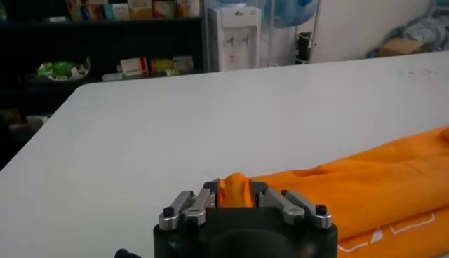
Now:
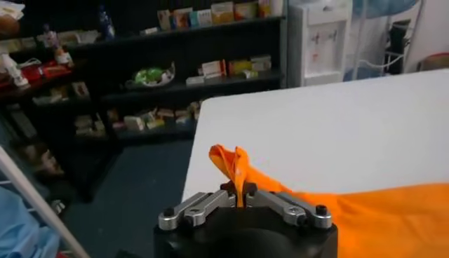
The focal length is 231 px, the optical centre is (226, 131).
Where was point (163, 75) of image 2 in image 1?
[73, 69]
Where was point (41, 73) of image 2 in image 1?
out of view
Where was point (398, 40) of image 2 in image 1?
[303, 49]
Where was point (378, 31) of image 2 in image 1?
[288, 41]
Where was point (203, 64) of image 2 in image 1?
[122, 61]
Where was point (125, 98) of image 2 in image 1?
[25, 94]
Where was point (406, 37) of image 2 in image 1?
[309, 47]
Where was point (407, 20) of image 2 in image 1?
[309, 32]
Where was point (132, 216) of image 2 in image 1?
hidden
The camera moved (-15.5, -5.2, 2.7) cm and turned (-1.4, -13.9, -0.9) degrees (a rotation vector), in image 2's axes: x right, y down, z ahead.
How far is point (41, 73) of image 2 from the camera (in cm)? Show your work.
Same point in image 1: out of view, so can't triangulate
Estimated depth ≈ 117.4 cm
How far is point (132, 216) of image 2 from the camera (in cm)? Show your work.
Same point in image 1: hidden, so can't triangulate
Estimated depth ≈ 137.3 cm
